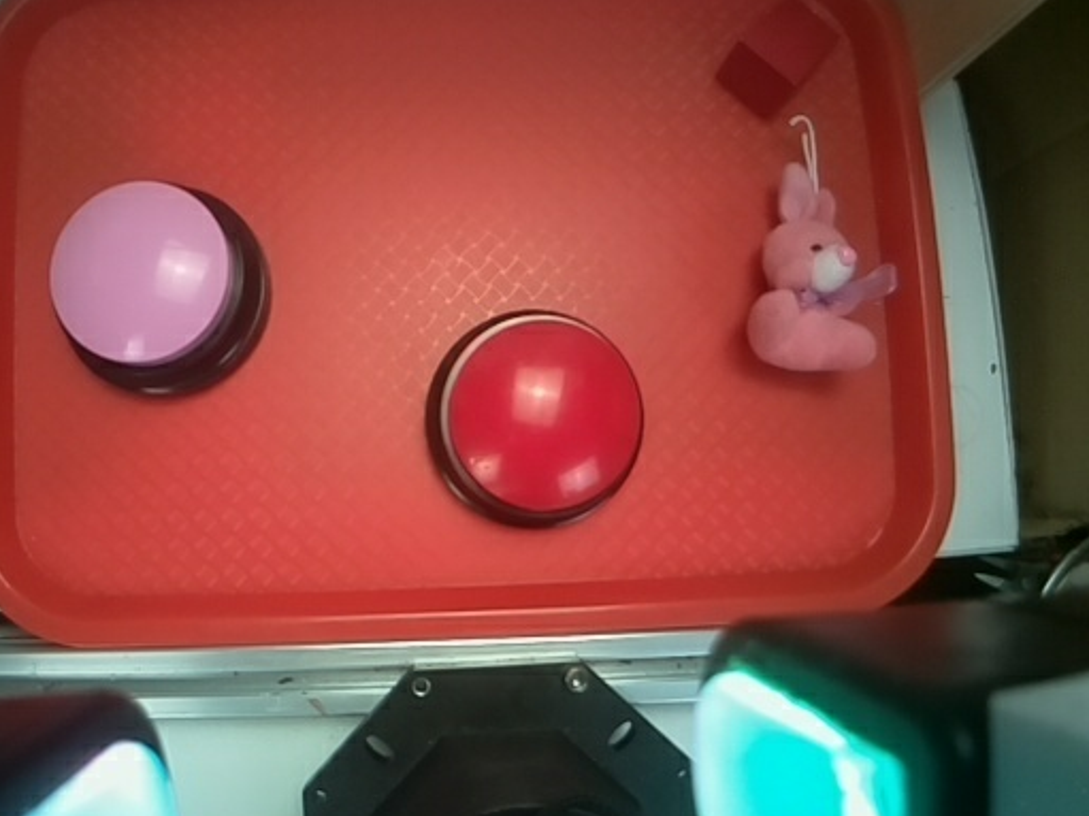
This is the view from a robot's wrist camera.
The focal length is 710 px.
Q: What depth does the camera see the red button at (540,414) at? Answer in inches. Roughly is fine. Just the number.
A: 10
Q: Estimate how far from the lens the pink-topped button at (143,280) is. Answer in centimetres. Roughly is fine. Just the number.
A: 26
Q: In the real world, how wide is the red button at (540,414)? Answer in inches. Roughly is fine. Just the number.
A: 3
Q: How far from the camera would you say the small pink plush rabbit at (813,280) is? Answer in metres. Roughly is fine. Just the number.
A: 0.27
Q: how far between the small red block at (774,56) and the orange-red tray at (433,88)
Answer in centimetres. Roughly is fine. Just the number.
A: 15
